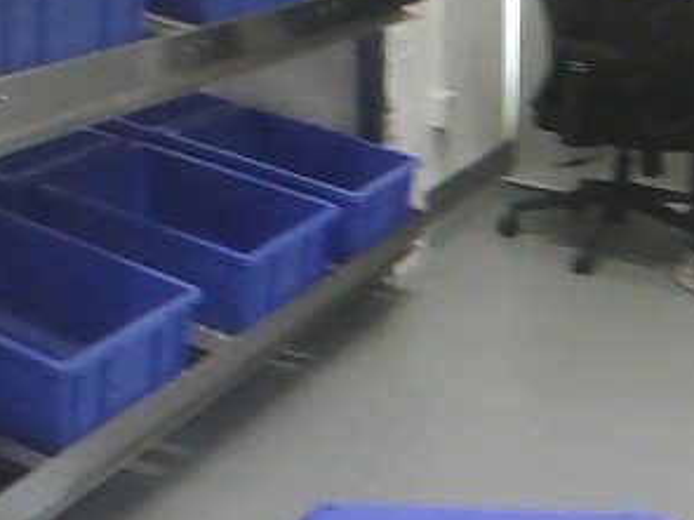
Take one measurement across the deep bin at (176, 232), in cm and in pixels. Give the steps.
Actual size ≈ 49.7 cm
Edge pixels: (43, 188), (315, 279)
Size in pixels = √((315 − 43)² + (279 − 188)²) = 287 px
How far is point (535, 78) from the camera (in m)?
3.51
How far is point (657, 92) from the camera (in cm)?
281.1
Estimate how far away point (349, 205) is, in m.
2.26
